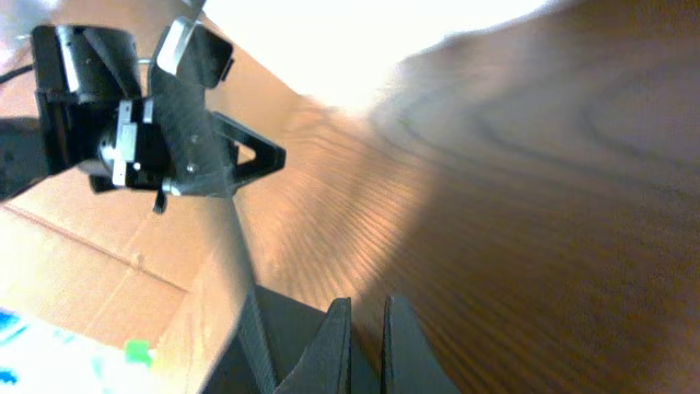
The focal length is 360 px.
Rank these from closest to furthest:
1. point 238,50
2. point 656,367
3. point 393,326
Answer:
point 393,326
point 656,367
point 238,50

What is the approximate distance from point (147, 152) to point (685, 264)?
11.78 inches

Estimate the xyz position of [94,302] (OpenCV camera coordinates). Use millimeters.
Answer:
(-618, 263, 861)

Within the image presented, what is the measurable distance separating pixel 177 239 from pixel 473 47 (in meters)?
0.82

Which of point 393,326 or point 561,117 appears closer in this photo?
point 393,326

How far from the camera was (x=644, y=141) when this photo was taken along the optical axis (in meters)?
0.17

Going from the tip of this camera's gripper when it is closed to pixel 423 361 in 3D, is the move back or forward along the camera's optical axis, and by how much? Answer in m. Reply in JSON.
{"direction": "back", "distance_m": 0.030}

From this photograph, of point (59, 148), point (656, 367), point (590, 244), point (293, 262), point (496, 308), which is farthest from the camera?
point (293, 262)

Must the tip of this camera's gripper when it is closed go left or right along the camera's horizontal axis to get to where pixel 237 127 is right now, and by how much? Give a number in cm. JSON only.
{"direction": "left", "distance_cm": 7.8}

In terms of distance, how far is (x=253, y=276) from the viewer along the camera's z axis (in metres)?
0.56

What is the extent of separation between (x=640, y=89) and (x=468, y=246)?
0.411 ft

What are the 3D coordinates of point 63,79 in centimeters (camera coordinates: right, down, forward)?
(-22.9, -9.4, 28.4)

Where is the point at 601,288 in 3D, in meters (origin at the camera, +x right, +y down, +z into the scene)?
(0.113, 0.041, 0.156)

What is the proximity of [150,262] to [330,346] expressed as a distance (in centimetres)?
96.4

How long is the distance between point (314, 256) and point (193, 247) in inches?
24.47

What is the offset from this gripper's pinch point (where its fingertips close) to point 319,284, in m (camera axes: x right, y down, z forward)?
(-0.028, 0.058, 0.277)

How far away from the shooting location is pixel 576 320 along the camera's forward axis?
0.16 meters

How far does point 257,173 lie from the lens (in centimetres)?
24.9

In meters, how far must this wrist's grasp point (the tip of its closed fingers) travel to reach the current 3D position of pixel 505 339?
0.12

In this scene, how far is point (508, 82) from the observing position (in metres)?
0.28

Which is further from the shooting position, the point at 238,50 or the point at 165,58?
the point at 238,50

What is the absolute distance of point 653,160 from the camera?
0.16m

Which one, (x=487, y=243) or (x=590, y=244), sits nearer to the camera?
(x=590, y=244)

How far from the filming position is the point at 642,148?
6.69 inches

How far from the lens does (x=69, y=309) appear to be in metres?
0.84

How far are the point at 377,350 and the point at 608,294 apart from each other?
0.495ft

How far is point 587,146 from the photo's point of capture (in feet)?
0.64
